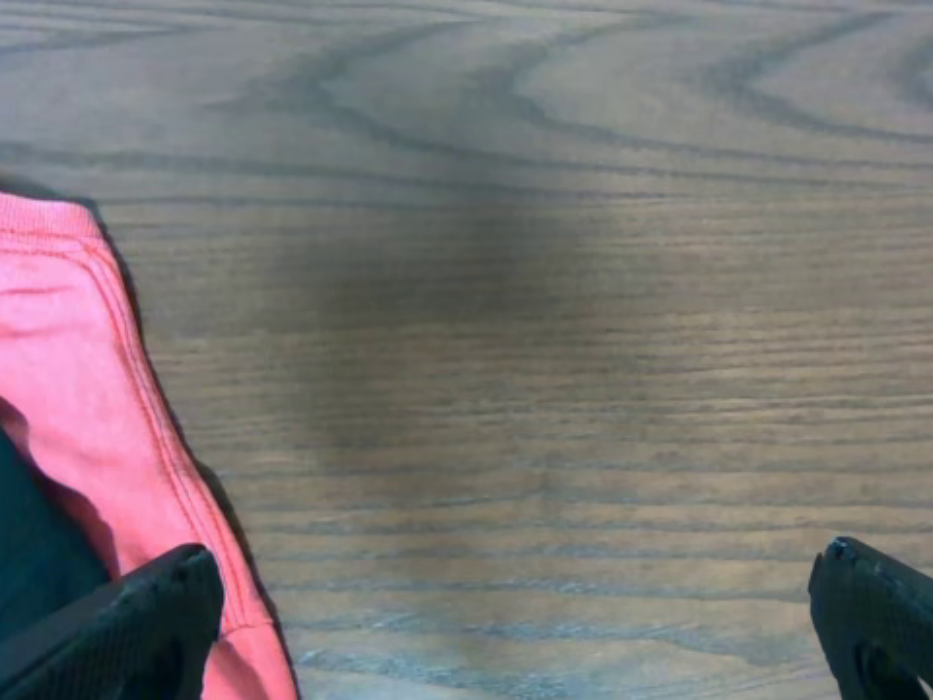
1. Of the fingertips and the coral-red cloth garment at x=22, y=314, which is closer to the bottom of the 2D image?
the fingertips
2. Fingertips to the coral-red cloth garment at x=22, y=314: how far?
23.2 cm
